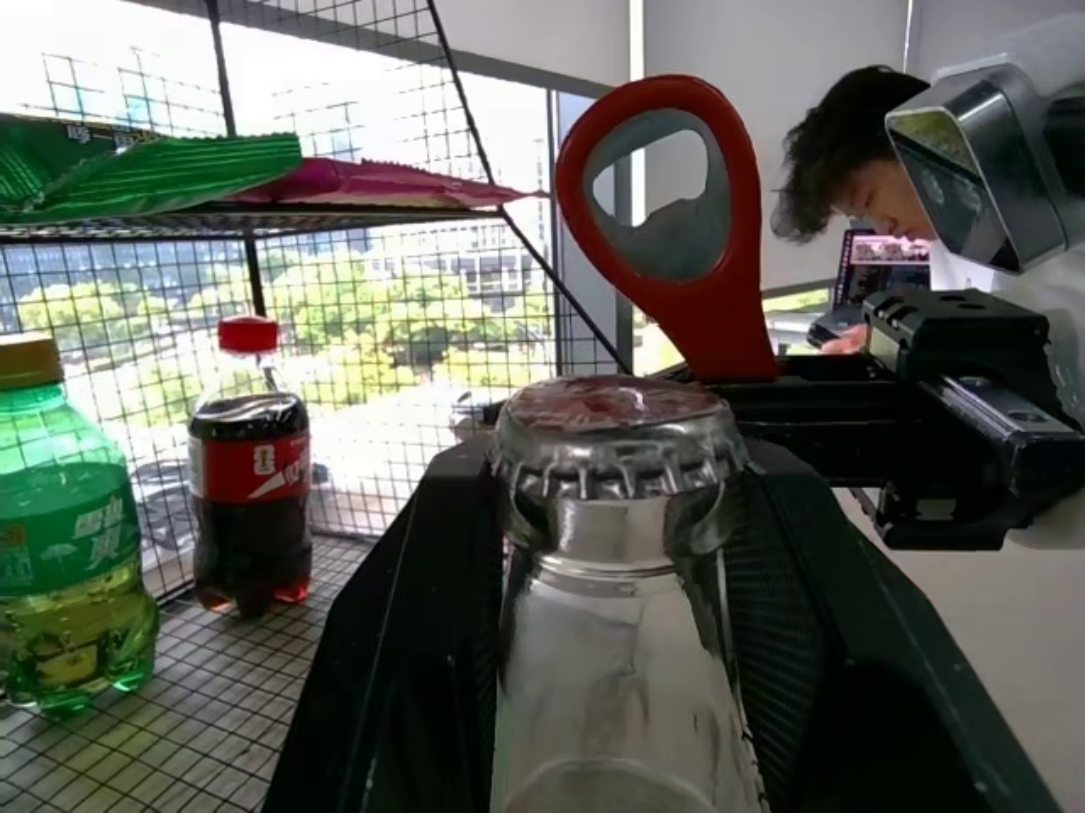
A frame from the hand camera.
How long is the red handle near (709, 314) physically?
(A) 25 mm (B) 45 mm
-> B
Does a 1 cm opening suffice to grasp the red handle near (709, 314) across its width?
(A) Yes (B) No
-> B
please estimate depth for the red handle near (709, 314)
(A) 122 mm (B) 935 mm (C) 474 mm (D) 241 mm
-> A
